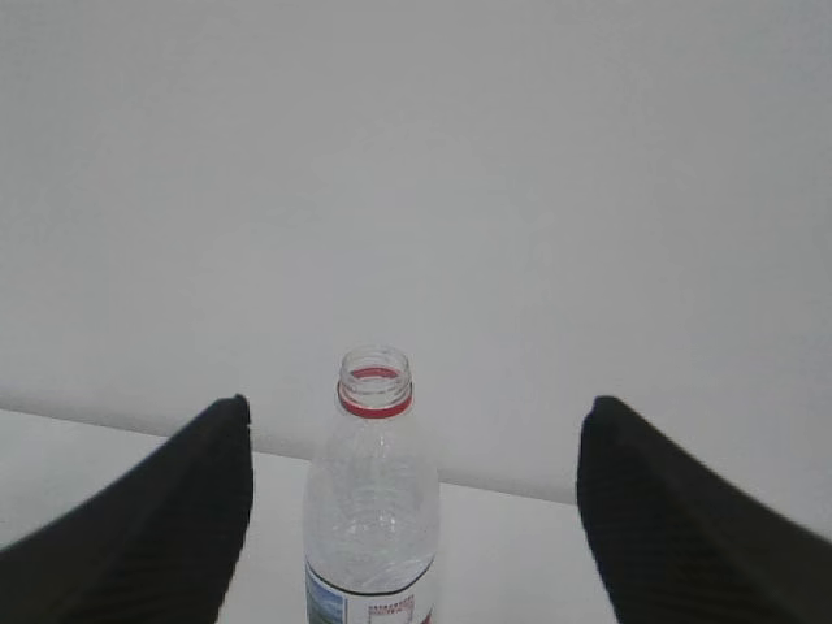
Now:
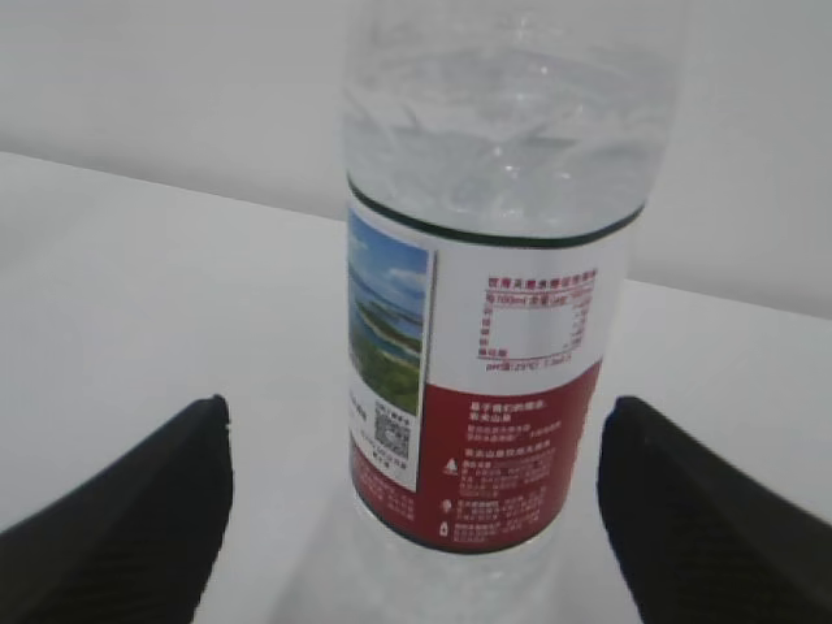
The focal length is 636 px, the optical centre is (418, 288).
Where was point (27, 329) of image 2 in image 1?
hidden
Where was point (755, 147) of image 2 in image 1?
[540, 416]
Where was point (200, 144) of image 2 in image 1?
[180, 404]
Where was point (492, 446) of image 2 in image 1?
out of view
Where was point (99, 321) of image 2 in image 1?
hidden
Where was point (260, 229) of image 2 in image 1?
hidden
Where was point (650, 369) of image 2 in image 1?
[485, 568]
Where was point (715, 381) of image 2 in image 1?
[522, 573]
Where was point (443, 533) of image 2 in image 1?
out of view
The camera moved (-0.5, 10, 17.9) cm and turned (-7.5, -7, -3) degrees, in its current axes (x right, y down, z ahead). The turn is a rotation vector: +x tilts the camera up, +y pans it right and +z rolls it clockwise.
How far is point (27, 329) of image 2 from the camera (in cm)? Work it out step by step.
Same point in image 1: hidden, so can't triangulate
Depth by eye ≈ 27.0 cm
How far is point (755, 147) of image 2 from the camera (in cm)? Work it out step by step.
Same point in image 1: (540, 416)
Lens distortion: small
With the camera's turn undone = (540, 416) rotated by (7.5, 7, 3) degrees = (615, 342)
Shift in y = 342 - 147 = 195 px
Pixels from centre = 342 - 288 = 54 px
Depth = (focal length × move down - pixels from centre × move ahead) / shift = (636 × 10 - 54 × 17.9) / 195 = (6360 - 966.6) / 195 = 5393.4 / 195 = 27.7 cm
